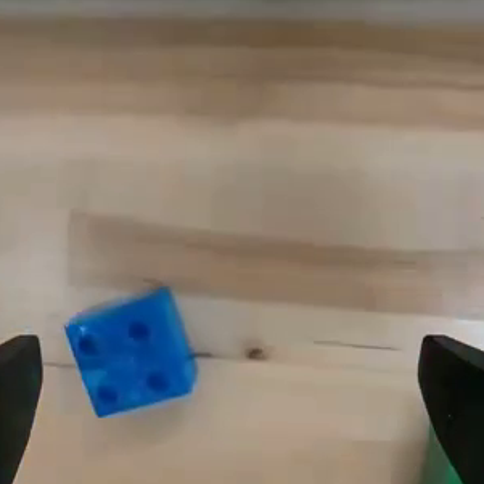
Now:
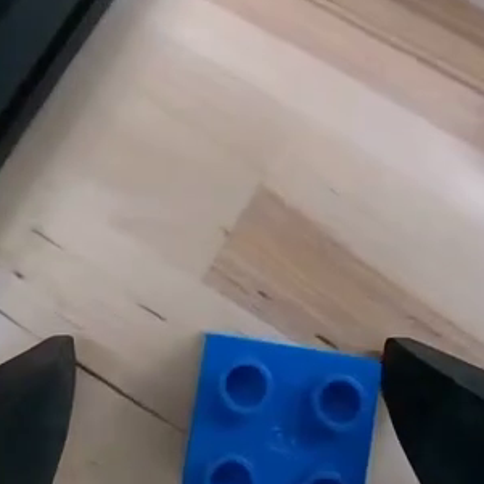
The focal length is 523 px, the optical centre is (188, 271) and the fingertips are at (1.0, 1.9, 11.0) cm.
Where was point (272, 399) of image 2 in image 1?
[105, 346]
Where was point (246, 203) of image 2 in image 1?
[67, 226]
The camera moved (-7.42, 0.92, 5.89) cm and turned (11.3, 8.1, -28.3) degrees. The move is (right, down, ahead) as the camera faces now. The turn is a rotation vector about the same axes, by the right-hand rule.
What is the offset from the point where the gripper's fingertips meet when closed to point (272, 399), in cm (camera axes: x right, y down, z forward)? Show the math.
Same point in image 1: (105, 346)
Lens distortion: small
With the camera's turn undone = (105, 346) rotated by (-11.3, -8.1, 28.3) degrees = (-30, 384)
Shift in x = -30 − 272 = -302 px
Pixels from centre = -30 − 188 = -218 px
Depth = (focal length × move right − pixels from centre × move ahead) / shift = (523 × (-7.42) − (-218) × 5.89) / (-302) = (-3880.66 − (-1284.02)) / (-302) = -2596.64 / (-302) = 8.6 cm
Right of the camera = (x − centre x) × depth / focal length = (272 − 188) × 8.6 / 523 = 1.4 cm
Down from the camera = (y − centre y) × depth / focal length = (399 − 271) × 8.6 / 523 = 2.1 cm
From the fingertips = (right, down, depth) − fingertips = (1.4, 2.1, 8.6) − (1.0, 1.9, 11.0) = (0.4, 0.2, -2.4) cm
Between the fingers? yes
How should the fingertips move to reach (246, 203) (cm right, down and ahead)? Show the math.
Same point in image 1: (67, 226)
Lens distortion: small
With the camera's turn undone = (67, 226) rotated by (-11.3, -8.1, 28.3) degrees = (2, 253)
Shift in x = 2 − 246 = -244 px
Pixels from centre = 2 − 188 = -186 px
Depth = (focal length × move right − pixels from centre × move ahead) / shift = (523 × (-7.42) − (-186) × 5.89) / (-244) = (-3880.66 − (-1095.54)) / (-244) = -2785.12 / (-244) = 11.4 cm
Right of the camera = (x − centre x) × depth / focal length = (246 − 188) × 11.4 / 523 = 1.3 cm
Down from the camera = (y − centre y) × depth / focal length = (203 − 271) × 11.4 / 523 = -1.5 cm
From the fingertips = (right, down, depth) − fingertips = (1.3, -1.5, 11.4) − (1.0, 1.9, 11.0) = (0.3, -3.4, 0.4) cm
Between the fingers? no
